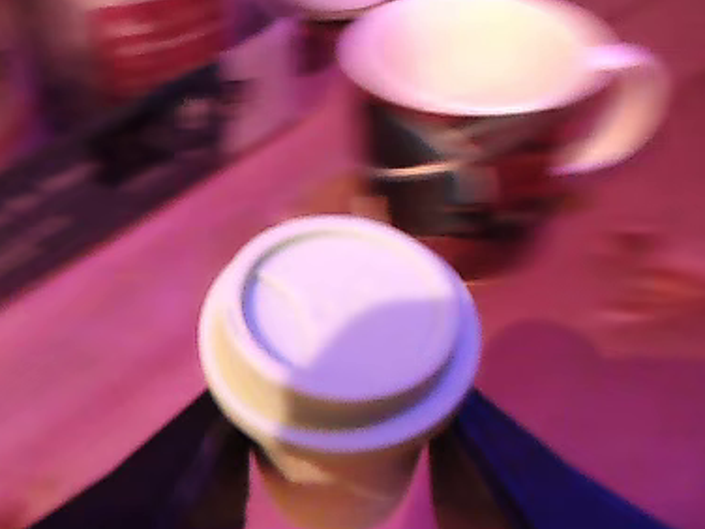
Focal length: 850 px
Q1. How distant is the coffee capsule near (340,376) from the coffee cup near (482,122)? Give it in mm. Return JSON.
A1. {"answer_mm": 172}

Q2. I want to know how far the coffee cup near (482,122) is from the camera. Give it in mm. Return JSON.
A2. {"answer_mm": 257}

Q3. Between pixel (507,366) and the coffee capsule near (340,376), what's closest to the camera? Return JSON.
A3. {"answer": "coffee capsule near (340,376)"}

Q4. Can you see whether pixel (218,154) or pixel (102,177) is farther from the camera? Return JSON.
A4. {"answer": "pixel (218,154)"}

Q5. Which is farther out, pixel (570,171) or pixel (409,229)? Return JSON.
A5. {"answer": "pixel (570,171)"}

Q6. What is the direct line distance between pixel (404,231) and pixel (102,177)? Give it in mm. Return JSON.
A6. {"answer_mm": 111}

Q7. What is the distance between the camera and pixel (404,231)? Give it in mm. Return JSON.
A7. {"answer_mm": 300}

